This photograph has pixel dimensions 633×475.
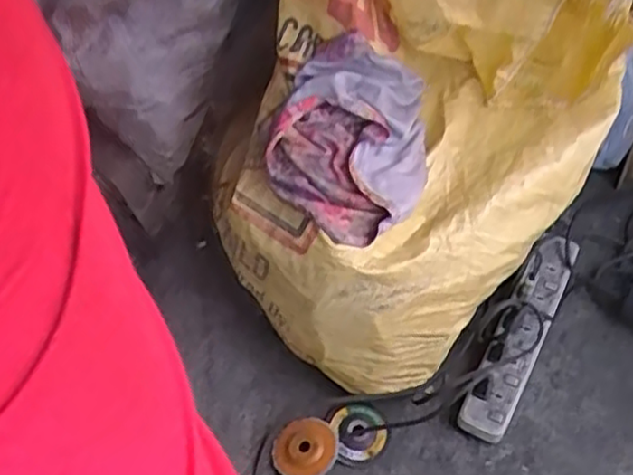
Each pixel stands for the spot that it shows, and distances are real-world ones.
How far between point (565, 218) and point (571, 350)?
0.801ft

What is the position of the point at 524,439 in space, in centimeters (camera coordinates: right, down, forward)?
(27.7, 26.9, 95.3)

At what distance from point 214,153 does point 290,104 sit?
9.57 inches

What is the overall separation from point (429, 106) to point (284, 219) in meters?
0.296

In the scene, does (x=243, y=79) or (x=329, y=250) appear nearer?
(x=329, y=250)

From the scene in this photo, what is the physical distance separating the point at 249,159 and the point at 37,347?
0.704m

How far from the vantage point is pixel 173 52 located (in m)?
0.968

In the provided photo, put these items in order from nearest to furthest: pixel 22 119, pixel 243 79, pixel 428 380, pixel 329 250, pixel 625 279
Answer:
pixel 22 119 → pixel 329 250 → pixel 428 380 → pixel 625 279 → pixel 243 79

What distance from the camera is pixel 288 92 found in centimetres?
92.2

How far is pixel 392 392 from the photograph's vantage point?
0.955m

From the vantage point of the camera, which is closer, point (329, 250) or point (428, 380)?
point (329, 250)

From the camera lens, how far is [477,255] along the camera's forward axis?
903mm

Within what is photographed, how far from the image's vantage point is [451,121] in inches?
40.06

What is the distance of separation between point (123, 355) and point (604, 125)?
2.985ft

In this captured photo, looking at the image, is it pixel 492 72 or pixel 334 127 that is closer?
pixel 334 127

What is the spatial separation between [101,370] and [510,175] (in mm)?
766

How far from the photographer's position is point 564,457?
94.5cm

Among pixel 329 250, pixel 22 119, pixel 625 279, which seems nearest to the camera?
pixel 22 119

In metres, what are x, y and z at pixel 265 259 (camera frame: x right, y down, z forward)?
(-0.063, 0.027, 0.898)

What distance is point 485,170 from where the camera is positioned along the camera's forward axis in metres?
0.965

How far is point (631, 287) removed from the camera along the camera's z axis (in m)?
1.068

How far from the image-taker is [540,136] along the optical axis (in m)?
0.988

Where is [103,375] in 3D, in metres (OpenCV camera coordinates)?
(-0.069, 0.045, 0.236)
